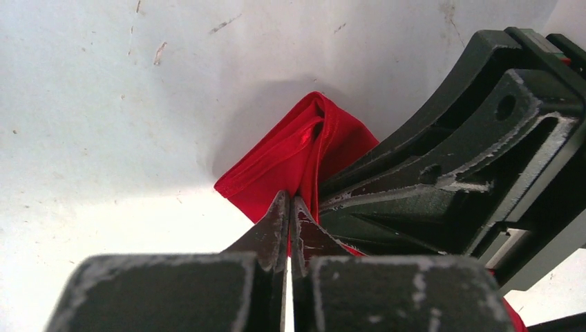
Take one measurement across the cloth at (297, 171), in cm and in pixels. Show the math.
Actual size ≈ 7.7 cm
Edges: (250, 219), (352, 117)
Apparent size = sqrt((352 - 250)^2 + (219 - 117)^2) = 144 px
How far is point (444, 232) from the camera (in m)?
0.133
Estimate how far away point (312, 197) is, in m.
0.140
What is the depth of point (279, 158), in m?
0.146
